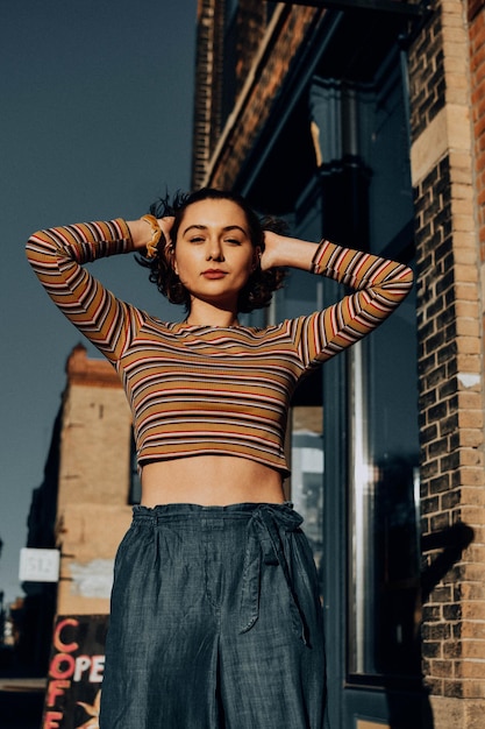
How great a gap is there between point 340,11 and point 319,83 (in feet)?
3.40

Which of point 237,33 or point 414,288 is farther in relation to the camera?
point 237,33

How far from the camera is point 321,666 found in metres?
2.07

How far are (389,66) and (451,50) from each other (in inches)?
65.9

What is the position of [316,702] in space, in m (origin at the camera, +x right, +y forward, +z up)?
(0.17, 2.03, -0.75)

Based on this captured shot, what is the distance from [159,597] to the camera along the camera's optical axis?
2043mm

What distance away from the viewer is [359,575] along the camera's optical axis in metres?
6.17

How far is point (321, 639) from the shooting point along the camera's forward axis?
2.10m

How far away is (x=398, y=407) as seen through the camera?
19.4 ft

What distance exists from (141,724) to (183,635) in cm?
20

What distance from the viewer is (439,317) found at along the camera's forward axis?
4.81m

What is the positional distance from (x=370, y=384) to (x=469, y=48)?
2.34 metres

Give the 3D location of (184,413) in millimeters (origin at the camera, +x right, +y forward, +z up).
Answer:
(-141, 2229, -120)

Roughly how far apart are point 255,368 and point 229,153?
7.79 m

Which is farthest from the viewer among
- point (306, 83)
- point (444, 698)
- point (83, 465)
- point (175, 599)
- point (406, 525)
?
point (83, 465)

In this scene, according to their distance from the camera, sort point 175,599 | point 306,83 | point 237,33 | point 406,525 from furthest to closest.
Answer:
point 237,33, point 306,83, point 406,525, point 175,599

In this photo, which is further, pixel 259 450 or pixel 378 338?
pixel 378 338

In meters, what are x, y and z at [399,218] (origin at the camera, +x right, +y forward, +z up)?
(1.07, 6.24, 0.99)

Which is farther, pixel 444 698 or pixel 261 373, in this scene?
pixel 444 698

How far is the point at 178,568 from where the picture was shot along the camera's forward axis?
2.05 meters

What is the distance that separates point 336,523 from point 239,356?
4.31 metres

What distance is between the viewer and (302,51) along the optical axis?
24.2ft

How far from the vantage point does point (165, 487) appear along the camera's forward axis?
219cm
